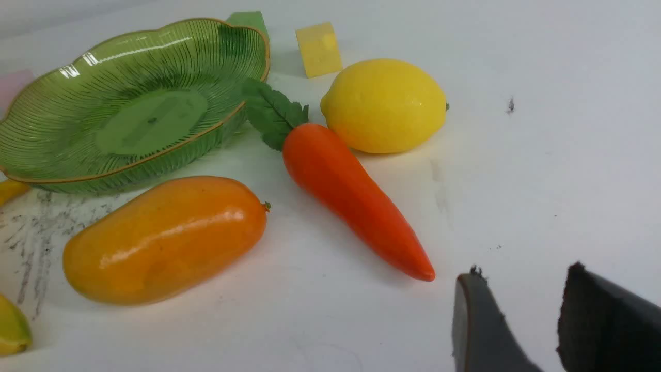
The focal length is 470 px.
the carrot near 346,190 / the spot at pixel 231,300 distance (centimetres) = 9
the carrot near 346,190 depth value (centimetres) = 27
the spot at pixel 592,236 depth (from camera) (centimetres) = 26
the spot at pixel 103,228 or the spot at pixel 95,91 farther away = spot at pixel 95,91
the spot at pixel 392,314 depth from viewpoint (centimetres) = 25
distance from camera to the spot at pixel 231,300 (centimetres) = 27
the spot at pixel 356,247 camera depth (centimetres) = 29
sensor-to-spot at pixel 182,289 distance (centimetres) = 27
